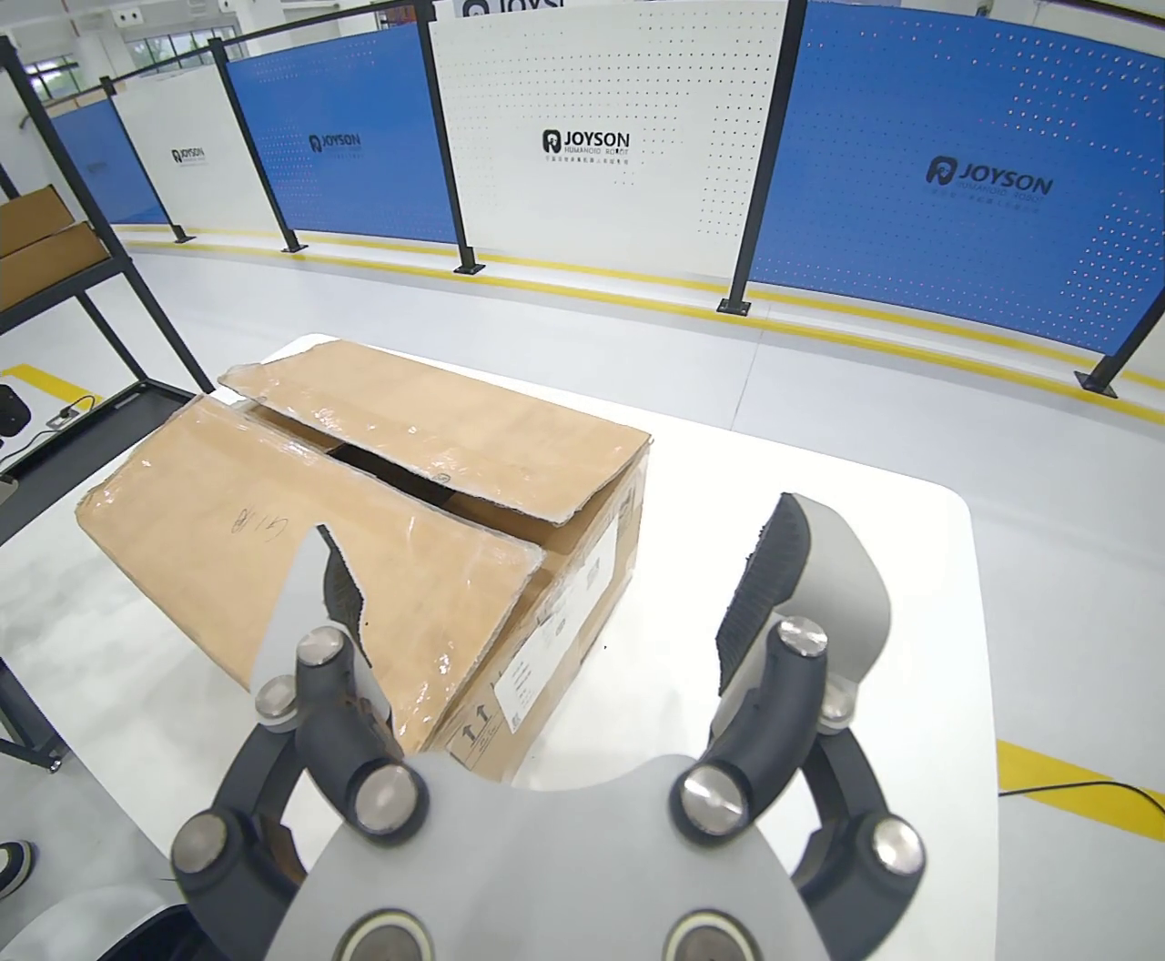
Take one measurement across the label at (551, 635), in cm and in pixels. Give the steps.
Physical size ≈ 12.2 cm
Endpoints: (502, 712), (616, 535)
Apparent size = √((616 − 502)² + (712 − 535)²) = 211 px
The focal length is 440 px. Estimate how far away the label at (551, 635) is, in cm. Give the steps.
Depth = focal length × physical size / apparent size = 440 × 12.2 / 211 = 25.4 cm
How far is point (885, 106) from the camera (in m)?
1.39
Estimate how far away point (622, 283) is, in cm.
221.2
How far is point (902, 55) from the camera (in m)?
1.27
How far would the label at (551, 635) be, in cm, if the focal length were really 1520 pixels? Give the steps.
Depth = focal length × physical size / apparent size = 1520 × 12.2 / 211 = 87.9 cm
